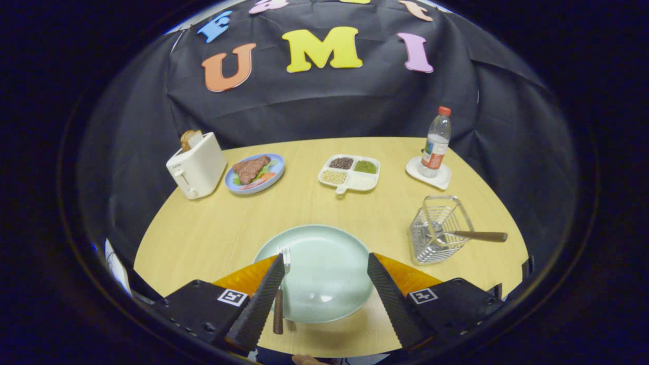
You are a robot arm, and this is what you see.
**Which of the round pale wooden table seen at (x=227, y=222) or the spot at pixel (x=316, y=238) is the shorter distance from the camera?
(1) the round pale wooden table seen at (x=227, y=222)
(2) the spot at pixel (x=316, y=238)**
2

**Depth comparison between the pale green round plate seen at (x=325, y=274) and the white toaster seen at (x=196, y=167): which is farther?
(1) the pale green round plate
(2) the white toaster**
2

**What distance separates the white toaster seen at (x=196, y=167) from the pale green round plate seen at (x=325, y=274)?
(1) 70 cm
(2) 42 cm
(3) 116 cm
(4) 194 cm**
2

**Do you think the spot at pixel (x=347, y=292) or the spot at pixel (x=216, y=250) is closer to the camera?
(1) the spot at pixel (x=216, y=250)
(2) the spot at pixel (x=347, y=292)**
2

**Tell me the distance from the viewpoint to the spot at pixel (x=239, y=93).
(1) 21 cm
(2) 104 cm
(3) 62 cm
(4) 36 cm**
3

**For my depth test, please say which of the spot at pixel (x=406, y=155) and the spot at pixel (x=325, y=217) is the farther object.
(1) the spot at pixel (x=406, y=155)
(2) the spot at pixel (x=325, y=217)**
1

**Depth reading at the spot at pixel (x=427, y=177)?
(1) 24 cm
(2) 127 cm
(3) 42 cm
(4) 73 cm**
3

